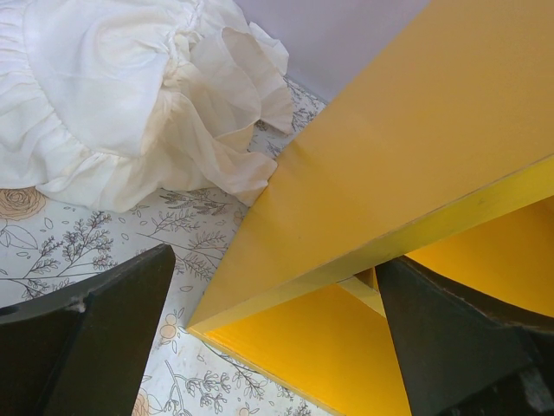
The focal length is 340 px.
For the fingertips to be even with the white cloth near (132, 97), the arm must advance 0.133 meters.
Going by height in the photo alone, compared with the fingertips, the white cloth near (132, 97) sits higher.
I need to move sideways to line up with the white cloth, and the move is 0.100 meters to the left.
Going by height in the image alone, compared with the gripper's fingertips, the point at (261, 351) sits lower.
